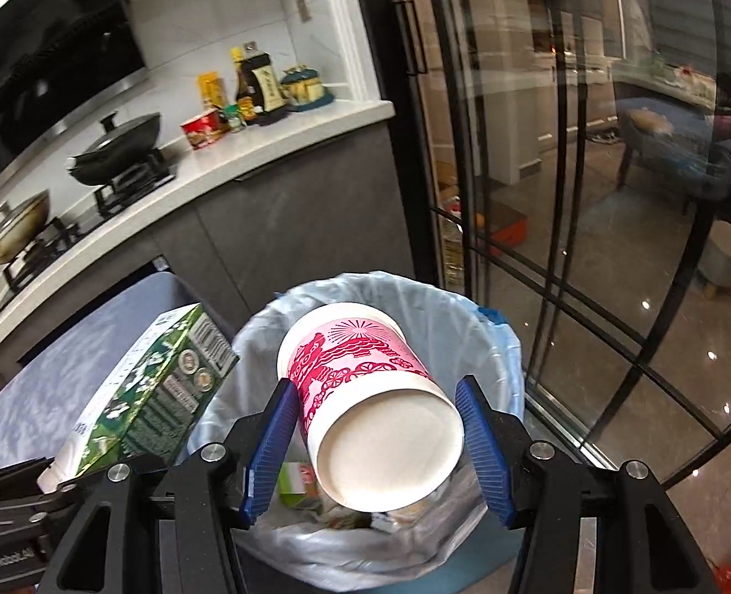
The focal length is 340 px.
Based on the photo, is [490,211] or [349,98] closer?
[490,211]

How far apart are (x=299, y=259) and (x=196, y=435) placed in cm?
67.8

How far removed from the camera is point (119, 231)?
601 mm

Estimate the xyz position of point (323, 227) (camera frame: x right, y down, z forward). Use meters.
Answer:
(-0.109, -0.181, 0.875)

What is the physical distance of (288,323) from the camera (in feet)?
1.05

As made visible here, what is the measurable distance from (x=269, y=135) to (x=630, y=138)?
77.1 centimetres

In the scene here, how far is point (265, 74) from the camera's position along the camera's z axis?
2.583 feet

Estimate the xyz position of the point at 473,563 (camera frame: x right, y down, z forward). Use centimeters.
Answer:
(13.6, 34.5, 32.6)

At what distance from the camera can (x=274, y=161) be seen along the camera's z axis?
28.28 inches

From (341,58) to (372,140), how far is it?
273 millimetres

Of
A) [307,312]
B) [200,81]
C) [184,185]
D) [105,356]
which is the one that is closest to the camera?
[307,312]

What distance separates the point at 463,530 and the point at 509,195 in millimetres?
664

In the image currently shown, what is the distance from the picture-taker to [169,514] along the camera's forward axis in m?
0.06

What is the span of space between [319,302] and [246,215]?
53.3cm

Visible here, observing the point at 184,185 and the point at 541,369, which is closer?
the point at 184,185

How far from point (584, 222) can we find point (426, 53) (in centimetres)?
55.5

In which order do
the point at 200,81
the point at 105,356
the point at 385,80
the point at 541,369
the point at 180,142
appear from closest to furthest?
the point at 105,356 < the point at 385,80 < the point at 541,369 < the point at 200,81 < the point at 180,142

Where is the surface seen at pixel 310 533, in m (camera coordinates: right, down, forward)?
(-0.033, 0.137, 0.163)

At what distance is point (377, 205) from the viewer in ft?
3.00

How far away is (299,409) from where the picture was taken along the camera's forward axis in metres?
0.12

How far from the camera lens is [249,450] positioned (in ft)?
0.26

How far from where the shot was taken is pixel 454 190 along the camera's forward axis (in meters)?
0.89

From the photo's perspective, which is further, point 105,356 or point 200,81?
point 200,81
